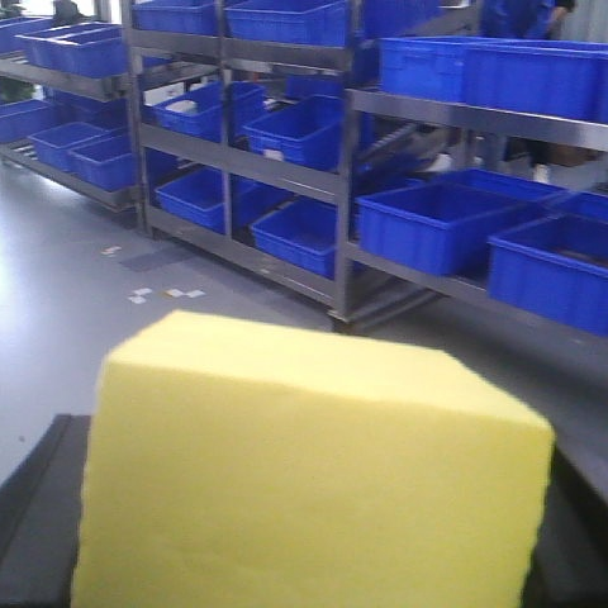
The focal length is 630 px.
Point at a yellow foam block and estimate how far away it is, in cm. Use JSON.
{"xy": [307, 443], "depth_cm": 8.0}
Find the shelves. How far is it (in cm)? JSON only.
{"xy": [522, 126], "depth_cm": 159.1}
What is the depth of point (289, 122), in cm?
255.5
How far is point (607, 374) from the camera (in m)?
2.10
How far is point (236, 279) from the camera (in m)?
2.71
